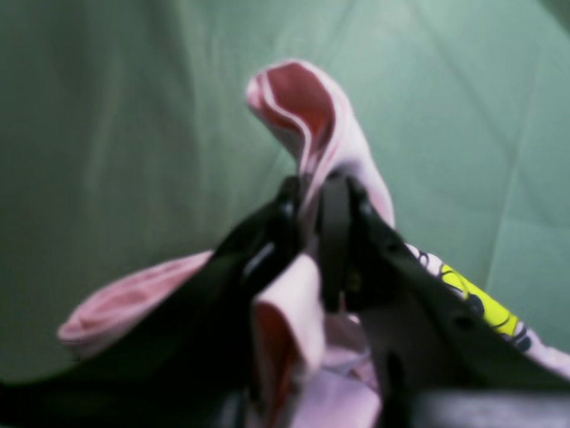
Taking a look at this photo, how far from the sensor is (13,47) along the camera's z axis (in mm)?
227

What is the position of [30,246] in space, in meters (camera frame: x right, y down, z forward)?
(-0.150, 0.019, 0.205)

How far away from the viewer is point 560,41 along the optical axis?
0.42 m

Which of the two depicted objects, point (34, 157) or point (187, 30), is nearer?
point (34, 157)

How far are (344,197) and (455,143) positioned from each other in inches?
10.92

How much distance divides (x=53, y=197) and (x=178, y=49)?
5.46 inches

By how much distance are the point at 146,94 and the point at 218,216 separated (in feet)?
0.34

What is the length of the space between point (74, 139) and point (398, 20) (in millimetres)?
318

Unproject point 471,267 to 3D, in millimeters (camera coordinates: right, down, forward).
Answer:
(182, 53, 298)

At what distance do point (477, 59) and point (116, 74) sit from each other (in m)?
0.37

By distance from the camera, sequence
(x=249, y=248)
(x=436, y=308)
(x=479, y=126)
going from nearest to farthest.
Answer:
(x=436, y=308) < (x=249, y=248) < (x=479, y=126)

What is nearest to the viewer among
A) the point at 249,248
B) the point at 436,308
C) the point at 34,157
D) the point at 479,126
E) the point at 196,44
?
the point at 436,308

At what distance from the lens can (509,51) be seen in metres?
0.38

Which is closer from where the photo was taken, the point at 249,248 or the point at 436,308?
the point at 436,308

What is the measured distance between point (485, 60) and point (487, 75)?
2.0 centimetres

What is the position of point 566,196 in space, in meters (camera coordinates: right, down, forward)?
(0.340, -0.021, 0.358)

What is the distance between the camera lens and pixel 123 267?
0.21 m

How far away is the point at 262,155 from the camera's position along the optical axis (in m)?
0.26

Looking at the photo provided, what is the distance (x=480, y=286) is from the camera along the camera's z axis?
0.30 m

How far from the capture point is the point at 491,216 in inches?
12.50

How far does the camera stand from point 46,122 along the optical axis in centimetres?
22.2

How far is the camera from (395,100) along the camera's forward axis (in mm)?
307

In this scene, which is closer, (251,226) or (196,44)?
(251,226)
